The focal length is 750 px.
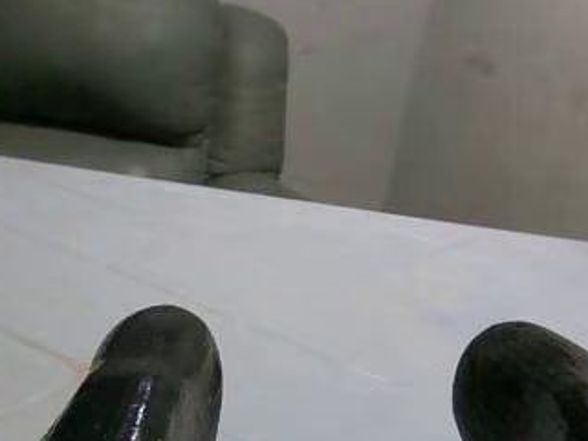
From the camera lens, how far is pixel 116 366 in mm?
79

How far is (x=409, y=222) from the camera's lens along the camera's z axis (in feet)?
2.762

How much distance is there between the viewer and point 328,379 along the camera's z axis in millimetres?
412

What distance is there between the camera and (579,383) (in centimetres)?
7.7

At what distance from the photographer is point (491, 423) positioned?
0.301ft

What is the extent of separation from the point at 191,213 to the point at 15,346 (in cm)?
38.9

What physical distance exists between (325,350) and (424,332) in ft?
0.314

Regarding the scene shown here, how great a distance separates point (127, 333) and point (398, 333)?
1.378 ft

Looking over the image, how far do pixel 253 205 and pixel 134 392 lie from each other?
0.767m

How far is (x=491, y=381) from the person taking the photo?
92 millimetres

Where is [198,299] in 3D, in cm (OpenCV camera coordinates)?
(-6.2, 5.2, 48.3)

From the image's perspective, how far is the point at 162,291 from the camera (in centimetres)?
48.1

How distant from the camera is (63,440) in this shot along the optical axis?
6.7cm

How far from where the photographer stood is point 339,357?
1.448 feet

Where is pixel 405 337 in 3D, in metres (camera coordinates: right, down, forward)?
(0.075, 0.080, 0.495)

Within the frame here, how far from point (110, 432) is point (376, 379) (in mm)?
371

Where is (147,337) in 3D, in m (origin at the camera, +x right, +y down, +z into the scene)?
(-0.018, 0.014, 0.088)
